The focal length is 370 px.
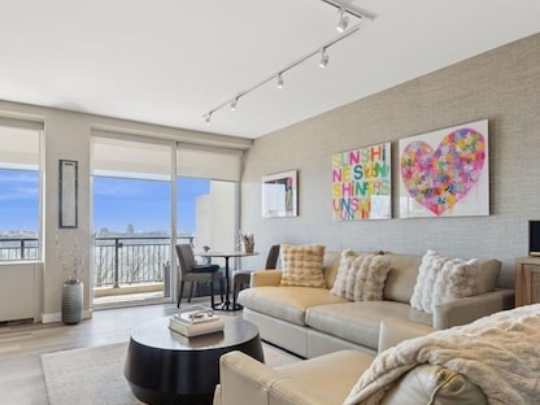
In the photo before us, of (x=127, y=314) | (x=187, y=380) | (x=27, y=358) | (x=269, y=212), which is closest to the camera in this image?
(x=187, y=380)

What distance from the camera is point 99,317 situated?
4428mm

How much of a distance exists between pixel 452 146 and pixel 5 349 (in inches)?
176

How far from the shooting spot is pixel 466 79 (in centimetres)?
350

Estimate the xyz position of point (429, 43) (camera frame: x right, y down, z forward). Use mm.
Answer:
(1226, -1234, 3190)

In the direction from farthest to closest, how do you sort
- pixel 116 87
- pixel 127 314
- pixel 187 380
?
pixel 127 314, pixel 116 87, pixel 187 380

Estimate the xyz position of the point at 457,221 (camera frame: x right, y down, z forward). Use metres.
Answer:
(1.63, 0.18, 3.48)

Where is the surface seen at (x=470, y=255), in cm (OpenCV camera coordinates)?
(170, 47, 338)

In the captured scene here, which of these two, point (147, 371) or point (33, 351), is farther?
point (33, 351)

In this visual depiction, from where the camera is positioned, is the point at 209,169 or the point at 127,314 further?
the point at 209,169

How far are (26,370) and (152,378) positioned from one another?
133 cm

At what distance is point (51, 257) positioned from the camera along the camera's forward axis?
4.22 metres

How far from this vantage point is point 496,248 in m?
3.23

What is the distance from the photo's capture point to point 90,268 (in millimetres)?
4531

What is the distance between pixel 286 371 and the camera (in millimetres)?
1781

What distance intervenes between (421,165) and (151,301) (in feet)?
13.1

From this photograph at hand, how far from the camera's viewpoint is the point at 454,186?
11.5ft

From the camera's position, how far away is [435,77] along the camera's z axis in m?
3.73

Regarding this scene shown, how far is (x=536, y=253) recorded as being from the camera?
2710 millimetres

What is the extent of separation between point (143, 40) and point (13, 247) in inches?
142

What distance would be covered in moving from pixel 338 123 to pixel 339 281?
1.99 m

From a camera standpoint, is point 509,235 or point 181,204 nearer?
point 509,235

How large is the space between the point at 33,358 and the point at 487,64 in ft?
15.0
